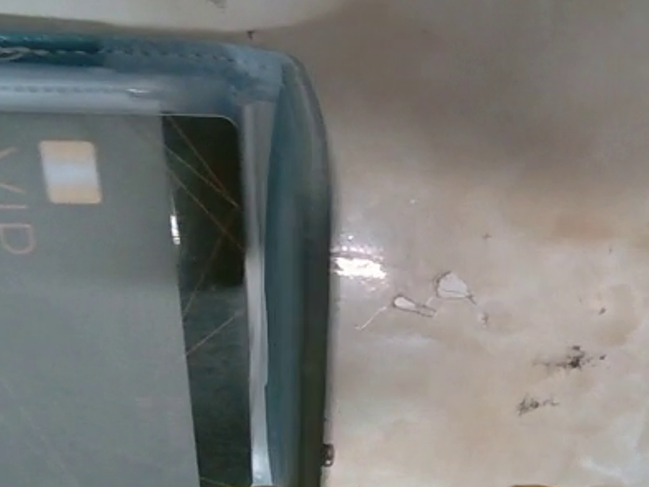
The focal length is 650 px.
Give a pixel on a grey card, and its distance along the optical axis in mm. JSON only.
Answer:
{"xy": [65, 316], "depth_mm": 122}

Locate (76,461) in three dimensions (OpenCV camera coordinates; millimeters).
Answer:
(-51, 46, 139)

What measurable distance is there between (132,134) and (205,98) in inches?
0.55

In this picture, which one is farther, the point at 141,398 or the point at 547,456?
the point at 547,456

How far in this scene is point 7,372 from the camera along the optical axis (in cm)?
12.9

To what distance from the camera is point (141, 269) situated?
0.119m

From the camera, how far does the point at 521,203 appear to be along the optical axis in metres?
0.138

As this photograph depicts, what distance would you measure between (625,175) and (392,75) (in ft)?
0.185

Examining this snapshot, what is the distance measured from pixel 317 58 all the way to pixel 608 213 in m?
0.072

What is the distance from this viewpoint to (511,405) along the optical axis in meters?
0.162

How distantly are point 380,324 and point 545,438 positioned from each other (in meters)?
0.061

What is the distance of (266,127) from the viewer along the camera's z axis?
0.400ft

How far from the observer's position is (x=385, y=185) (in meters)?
0.134

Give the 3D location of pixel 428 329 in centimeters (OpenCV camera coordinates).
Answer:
(2.4, 2.0, 15.0)

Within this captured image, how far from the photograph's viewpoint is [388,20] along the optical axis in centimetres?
12.0

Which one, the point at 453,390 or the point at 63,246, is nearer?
the point at 63,246

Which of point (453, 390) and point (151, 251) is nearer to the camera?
point (151, 251)

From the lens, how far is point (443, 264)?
0.469 ft

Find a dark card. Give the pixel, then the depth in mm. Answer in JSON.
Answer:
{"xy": [215, 198], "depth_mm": 122}
